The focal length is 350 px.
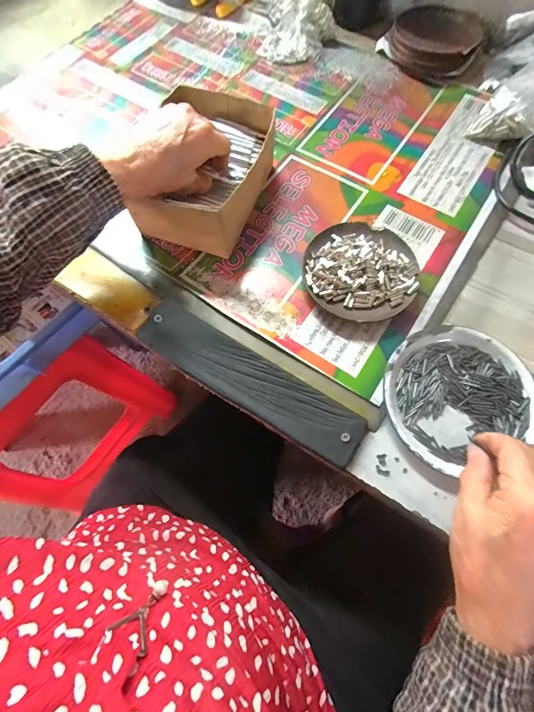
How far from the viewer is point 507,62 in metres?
0.448

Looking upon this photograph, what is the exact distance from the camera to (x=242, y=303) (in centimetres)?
35.2

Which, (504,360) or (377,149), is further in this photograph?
(377,149)

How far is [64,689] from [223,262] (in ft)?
1.110

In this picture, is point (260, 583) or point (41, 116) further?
point (41, 116)

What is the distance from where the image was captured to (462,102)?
45.9 cm

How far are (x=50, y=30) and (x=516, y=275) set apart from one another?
2.484ft

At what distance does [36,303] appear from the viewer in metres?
0.541

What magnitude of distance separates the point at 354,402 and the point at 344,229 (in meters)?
0.185

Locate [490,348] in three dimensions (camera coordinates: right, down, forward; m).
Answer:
(0.211, -0.007, 0.325)

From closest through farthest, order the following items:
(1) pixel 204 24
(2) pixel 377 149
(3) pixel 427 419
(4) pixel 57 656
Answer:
1. (4) pixel 57 656
2. (3) pixel 427 419
3. (2) pixel 377 149
4. (1) pixel 204 24

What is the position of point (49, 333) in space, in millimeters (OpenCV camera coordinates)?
(-284, -29, 453)

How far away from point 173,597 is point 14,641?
0.325ft

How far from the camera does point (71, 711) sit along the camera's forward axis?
17.0 cm

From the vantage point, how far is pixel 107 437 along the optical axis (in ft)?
2.554

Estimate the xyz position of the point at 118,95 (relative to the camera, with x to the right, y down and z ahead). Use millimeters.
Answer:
(-201, -354, 469)

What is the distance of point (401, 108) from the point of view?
45.8cm

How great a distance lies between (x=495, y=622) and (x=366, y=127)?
0.509 meters

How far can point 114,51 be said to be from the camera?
0.509 metres

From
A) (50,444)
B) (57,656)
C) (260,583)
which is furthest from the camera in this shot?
(50,444)

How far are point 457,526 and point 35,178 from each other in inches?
15.25

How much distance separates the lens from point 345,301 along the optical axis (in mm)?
340
